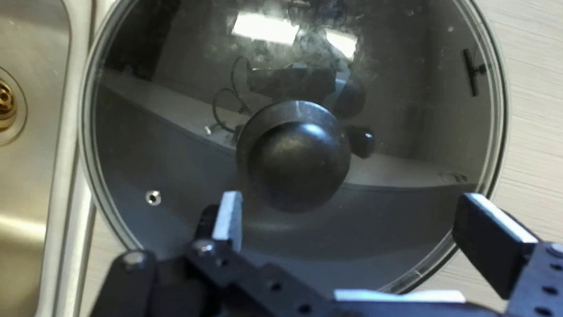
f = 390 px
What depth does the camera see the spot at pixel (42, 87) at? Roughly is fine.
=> About 19 in.
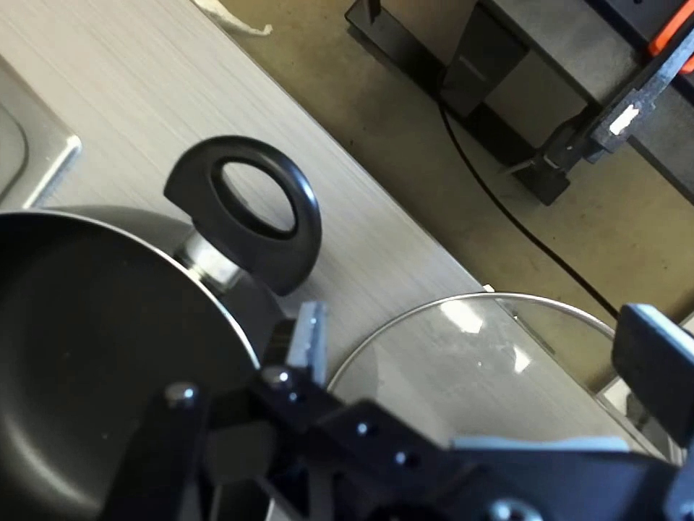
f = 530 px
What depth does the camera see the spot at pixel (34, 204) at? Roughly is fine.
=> About 15 in.
